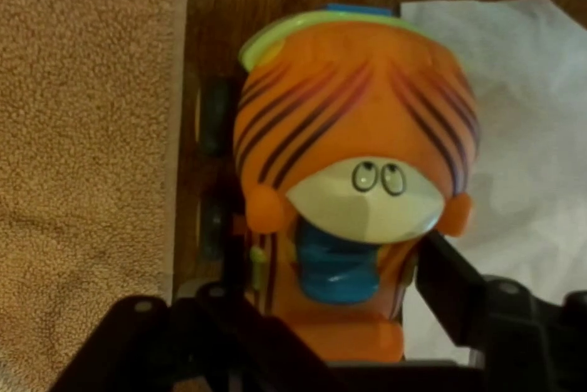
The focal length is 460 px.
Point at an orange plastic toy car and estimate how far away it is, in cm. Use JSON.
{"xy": [351, 135], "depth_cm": 12.5}
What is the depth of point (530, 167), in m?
0.187
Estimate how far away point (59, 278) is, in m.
0.195
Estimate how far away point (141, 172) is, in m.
0.181
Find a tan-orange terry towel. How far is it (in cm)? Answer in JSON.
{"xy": [14, 65], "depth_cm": 16.4}
